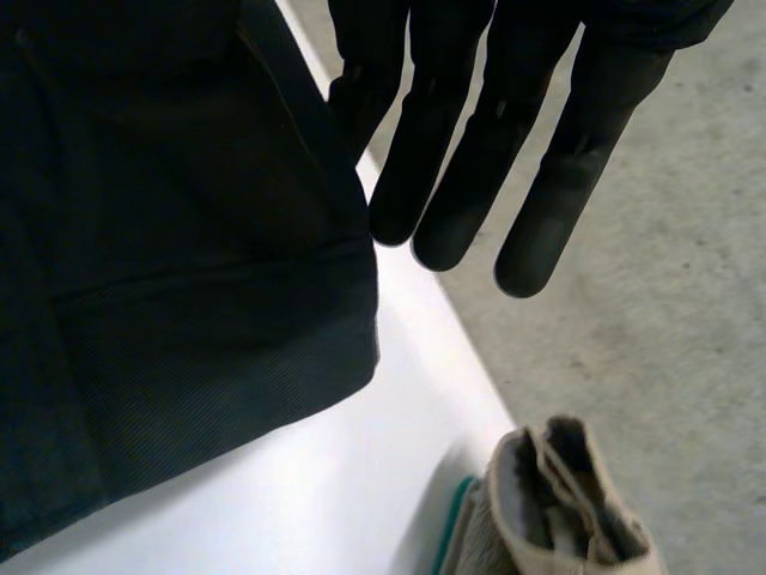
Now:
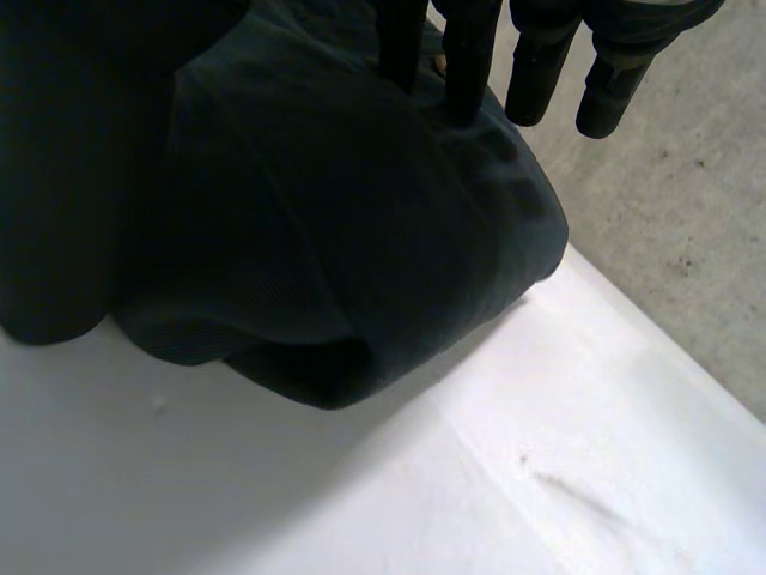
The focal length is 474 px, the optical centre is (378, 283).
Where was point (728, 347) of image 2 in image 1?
[487, 316]
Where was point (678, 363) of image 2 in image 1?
[419, 319]
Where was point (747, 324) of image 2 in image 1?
[506, 299]
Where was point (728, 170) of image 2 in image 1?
[530, 157]
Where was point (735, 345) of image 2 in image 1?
[493, 315]
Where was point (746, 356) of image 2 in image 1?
[498, 326]
